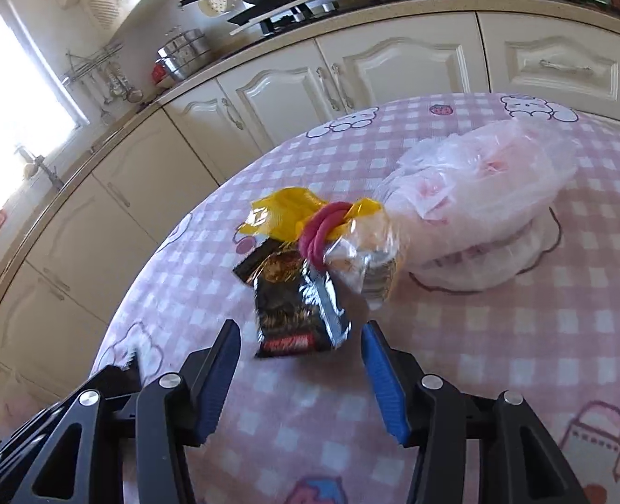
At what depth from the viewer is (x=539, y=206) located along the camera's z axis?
0.101 meters

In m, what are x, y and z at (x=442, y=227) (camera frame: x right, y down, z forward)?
(0.056, -0.010, 0.113)

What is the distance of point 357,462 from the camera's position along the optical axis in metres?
0.095

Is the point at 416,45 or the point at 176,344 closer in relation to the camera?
the point at 176,344

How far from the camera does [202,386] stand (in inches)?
2.97

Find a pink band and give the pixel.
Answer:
(327, 230)

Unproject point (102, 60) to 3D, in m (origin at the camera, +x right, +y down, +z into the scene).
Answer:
(-1.220, -1.154, 1.086)

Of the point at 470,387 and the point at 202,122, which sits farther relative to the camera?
the point at 202,122

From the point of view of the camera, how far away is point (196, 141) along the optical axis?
1.147m

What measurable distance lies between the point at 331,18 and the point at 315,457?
0.765m

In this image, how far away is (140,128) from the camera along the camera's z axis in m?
0.976

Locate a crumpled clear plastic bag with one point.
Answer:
(481,193)

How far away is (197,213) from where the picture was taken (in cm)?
27.8

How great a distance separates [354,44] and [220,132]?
669mm

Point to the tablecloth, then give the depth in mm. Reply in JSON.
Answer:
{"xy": [486, 347], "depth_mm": 104}

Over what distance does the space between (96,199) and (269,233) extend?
1.103 m

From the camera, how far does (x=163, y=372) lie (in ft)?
0.536

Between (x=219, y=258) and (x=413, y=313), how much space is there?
0.489 feet

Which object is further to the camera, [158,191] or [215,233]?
[158,191]

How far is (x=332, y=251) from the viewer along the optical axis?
0.404 ft
